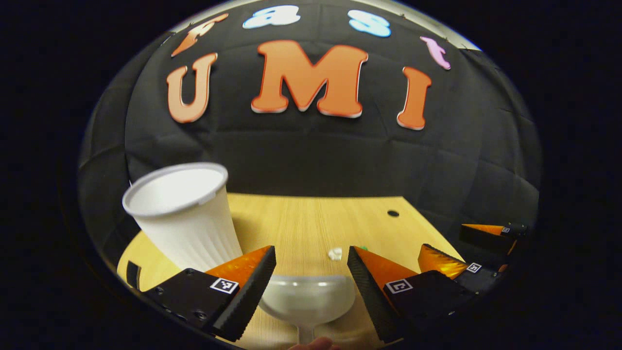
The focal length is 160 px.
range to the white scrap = 0.329 m
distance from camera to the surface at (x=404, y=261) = 0.282 m
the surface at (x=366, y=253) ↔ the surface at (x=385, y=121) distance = 0.496 m
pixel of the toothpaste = not found
